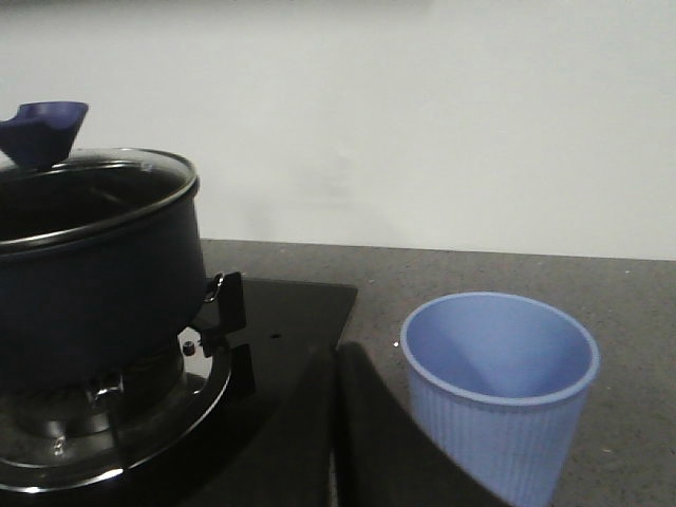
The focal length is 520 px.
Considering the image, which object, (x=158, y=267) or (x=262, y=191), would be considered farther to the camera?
(x=262, y=191)

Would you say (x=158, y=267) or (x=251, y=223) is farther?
(x=251, y=223)

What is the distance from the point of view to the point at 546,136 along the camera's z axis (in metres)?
0.499

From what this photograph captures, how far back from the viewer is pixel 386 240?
22.51 inches

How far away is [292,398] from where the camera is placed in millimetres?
88

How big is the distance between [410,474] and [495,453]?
0.182 m

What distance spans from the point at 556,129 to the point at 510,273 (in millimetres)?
144

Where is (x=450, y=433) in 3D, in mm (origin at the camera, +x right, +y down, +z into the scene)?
(46, 81, 222)

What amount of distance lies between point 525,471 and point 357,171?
367 millimetres

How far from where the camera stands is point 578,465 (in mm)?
291

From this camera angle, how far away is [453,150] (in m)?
0.519

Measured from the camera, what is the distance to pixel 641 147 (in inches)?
19.26

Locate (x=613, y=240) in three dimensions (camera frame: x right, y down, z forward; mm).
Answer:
(275, -2, 529)

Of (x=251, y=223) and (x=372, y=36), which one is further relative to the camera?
(x=251, y=223)

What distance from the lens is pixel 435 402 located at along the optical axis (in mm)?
214

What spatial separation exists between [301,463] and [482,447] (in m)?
0.182

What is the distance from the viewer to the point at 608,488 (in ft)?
0.907

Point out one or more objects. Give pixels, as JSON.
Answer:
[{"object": "cup", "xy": [498, 391]}]
